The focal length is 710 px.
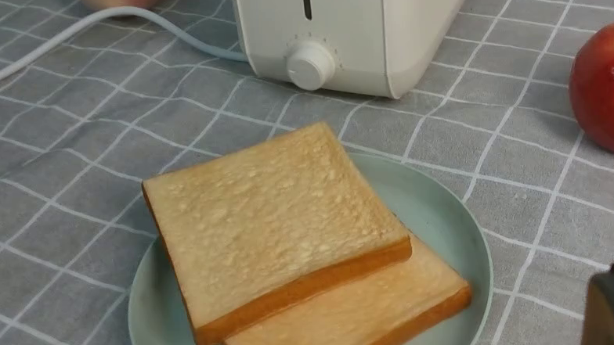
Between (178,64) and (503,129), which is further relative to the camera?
(178,64)

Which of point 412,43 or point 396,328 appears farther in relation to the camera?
point 412,43

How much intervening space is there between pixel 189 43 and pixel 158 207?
23.3 cm

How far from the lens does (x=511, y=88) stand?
0.498 meters

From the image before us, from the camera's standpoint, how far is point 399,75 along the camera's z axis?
18.08 inches

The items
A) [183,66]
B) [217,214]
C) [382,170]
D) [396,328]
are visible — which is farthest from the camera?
[183,66]

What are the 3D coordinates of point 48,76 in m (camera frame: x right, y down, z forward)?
(-0.209, -0.078, 0.590)

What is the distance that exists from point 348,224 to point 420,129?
0.391 feet

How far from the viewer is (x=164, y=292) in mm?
386

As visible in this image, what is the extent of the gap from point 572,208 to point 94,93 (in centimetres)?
36.3

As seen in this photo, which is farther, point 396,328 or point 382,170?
point 382,170

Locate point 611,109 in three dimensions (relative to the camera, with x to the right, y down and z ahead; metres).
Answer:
(0.175, -0.036, 0.398)

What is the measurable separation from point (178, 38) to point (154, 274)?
0.904 feet

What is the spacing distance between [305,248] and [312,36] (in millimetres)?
163

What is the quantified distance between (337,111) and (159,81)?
156 millimetres

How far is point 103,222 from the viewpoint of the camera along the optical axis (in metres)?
0.451

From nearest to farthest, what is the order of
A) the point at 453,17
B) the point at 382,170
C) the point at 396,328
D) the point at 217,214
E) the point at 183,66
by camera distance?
the point at 396,328, the point at 217,214, the point at 382,170, the point at 453,17, the point at 183,66

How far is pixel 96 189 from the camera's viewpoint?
1.561ft

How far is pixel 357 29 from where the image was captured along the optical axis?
0.444 metres

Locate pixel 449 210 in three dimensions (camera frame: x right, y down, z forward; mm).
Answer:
(80, 21, 397)

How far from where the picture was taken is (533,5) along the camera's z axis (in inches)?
22.75

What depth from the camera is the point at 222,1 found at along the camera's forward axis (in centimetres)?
65.0

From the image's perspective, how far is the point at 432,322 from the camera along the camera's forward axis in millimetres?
349
